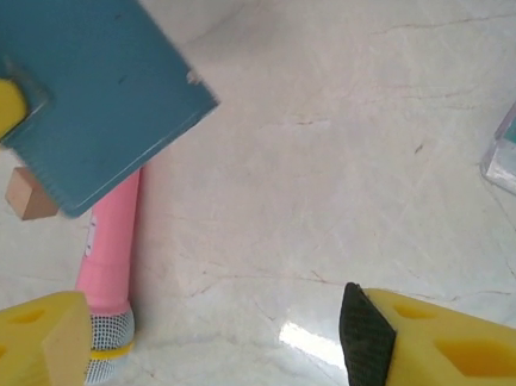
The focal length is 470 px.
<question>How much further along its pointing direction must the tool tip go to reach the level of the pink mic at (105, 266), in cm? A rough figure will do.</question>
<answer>Approx. 16cm.</answer>
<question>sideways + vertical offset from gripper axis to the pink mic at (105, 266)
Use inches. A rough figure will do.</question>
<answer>It's 3in left and 5in down.</answer>
